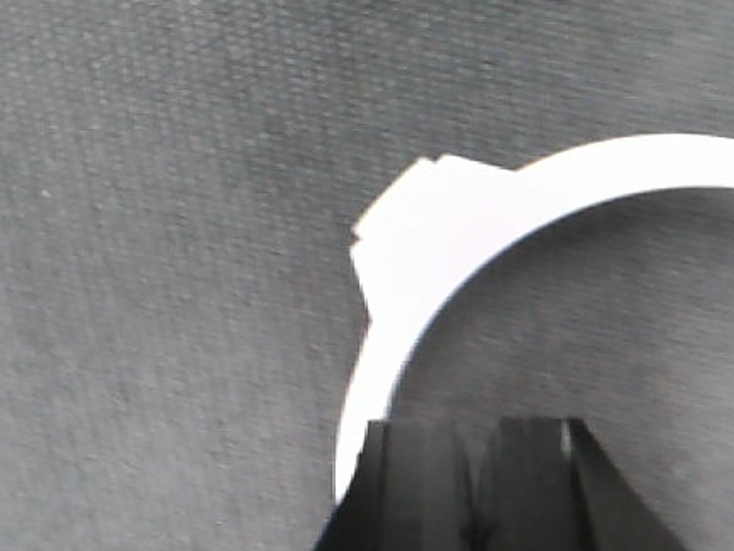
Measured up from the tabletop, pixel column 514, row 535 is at 7.5 centimeters.
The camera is 15.1 centimeters above the tabletop.
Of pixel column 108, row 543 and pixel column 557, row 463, pixel column 108, row 543 is lower.
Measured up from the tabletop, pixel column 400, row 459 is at 6.2 centimeters.
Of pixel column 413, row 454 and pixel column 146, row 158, pixel column 413, row 454 is higher.
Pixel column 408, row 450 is 6.1 centimeters above the tabletop.
